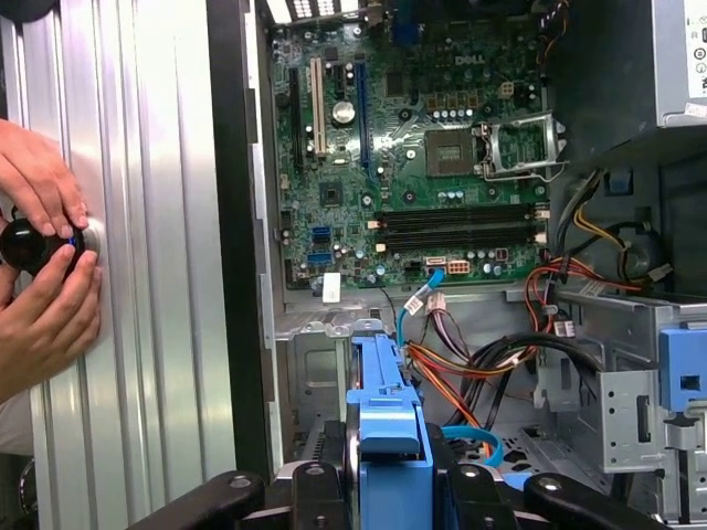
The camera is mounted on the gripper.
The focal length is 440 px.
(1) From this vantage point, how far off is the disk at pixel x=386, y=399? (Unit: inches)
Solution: 5.7 in
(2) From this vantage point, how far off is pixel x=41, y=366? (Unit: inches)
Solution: 16.0 in
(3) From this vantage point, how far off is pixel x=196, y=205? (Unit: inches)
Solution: 16.8 in
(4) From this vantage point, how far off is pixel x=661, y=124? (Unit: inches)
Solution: 10.0 in
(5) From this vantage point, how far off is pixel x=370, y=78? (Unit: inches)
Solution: 15.7 in
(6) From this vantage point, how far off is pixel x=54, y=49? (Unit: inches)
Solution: 16.7 in
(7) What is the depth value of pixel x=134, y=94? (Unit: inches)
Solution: 16.7 in
